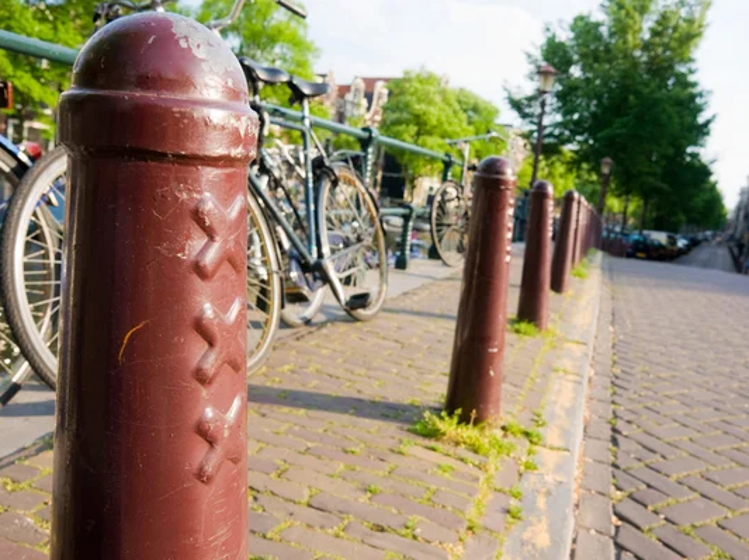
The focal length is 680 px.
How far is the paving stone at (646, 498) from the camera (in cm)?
284.0
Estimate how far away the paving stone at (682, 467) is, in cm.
322.7
